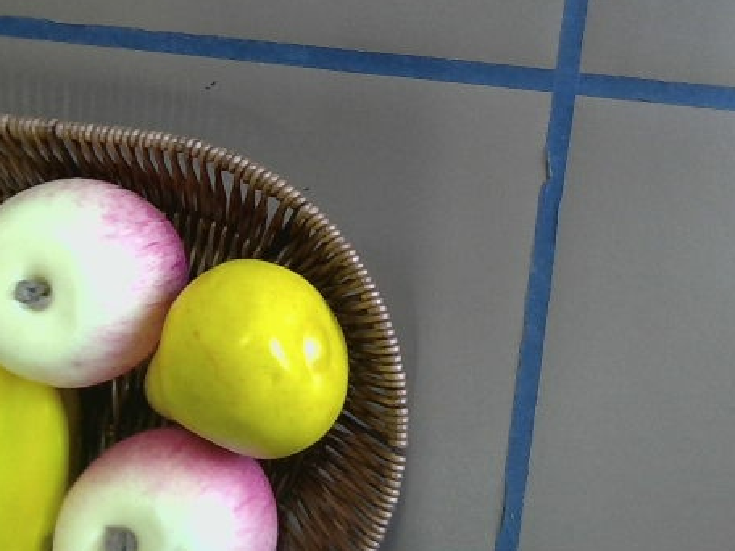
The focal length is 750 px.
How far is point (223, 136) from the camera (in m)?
0.337
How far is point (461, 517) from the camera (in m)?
0.333
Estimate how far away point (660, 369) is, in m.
0.325
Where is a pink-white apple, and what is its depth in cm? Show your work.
Position in the image: (74, 269)
Endpoints: (23, 375), (113, 184)
Apparent span = √((113 − 23)² + (375 − 184)²) = 211 px
Real span ≈ 7.6 cm
Depth = focal length × real span / apparent span = 750 × 7.6 / 211 = 27.0 cm
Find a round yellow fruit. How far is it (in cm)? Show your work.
Position in the image: (250, 363)
Endpoints: (164, 323), (345, 391)
Apparent span = √((345 − 164)² + (391 − 323)²) = 193 px
Real span ≈ 7.1 cm
Depth = focal length × real span / apparent span = 750 × 7.1 / 193 = 27.6 cm
